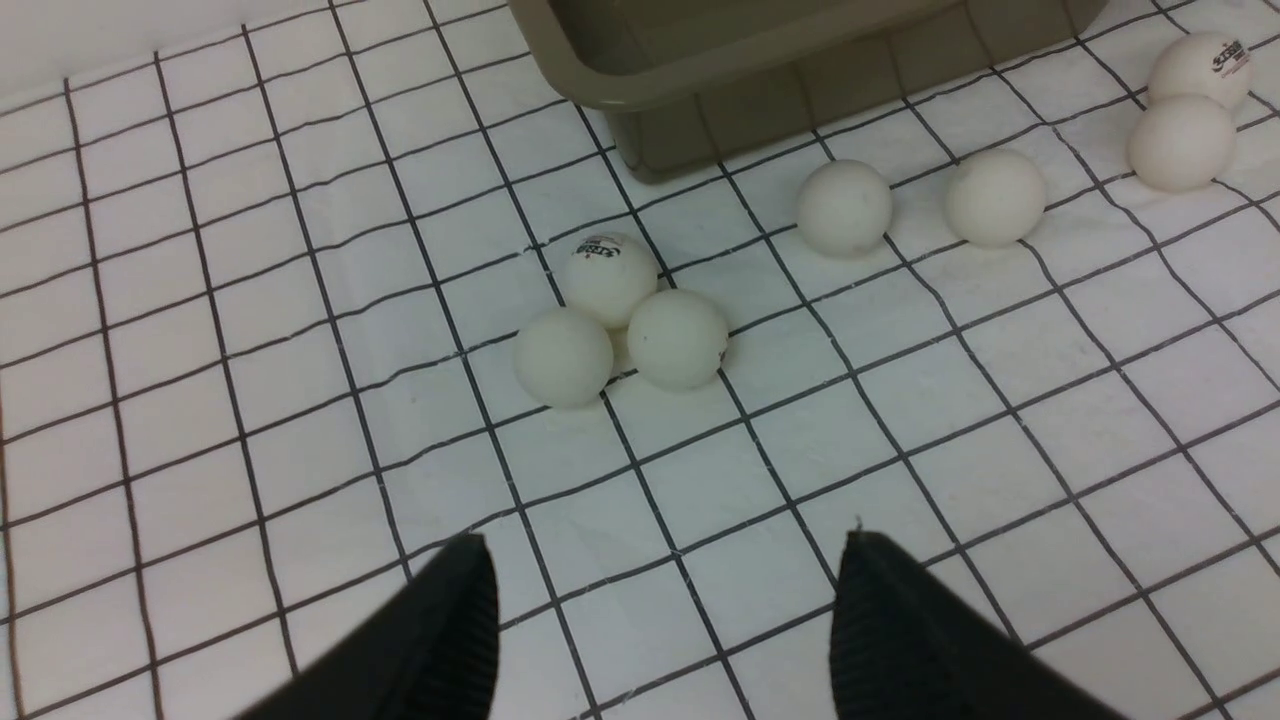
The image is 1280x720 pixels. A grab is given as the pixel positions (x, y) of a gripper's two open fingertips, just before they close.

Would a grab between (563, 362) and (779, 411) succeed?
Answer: No

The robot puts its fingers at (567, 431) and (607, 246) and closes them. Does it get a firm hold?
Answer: Yes

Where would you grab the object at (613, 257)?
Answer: [[550, 300], [732, 383]]

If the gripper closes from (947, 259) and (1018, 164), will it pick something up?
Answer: Yes

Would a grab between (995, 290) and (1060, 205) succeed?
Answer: No

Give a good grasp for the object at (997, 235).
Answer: [[919, 190], [1059, 237]]

